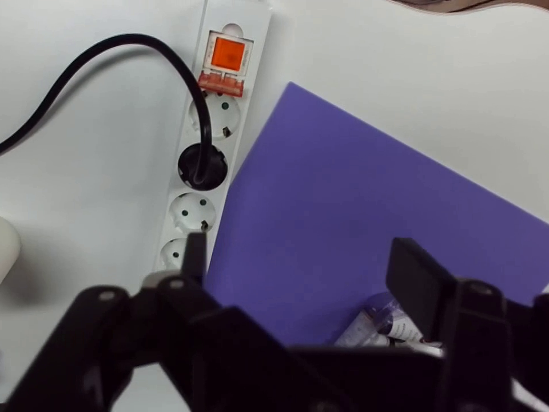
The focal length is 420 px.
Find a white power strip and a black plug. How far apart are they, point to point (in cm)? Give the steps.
White power strip: at (191, 213), depth ≈ 36.6 cm
Black plug: at (217, 172), depth ≈ 32.7 cm
Difference across the image ≈ 4.0 cm
Depth difference = 36.6 - 32.7 = 3.9 cm
Total distance = sqrt(difference across the image^2 + depth difference^2) = sqrt(4.0^2 + 3.9^2) = 5.6 cm
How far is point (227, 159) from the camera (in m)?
0.335
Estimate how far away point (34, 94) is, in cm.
35.4
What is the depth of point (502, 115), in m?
0.361
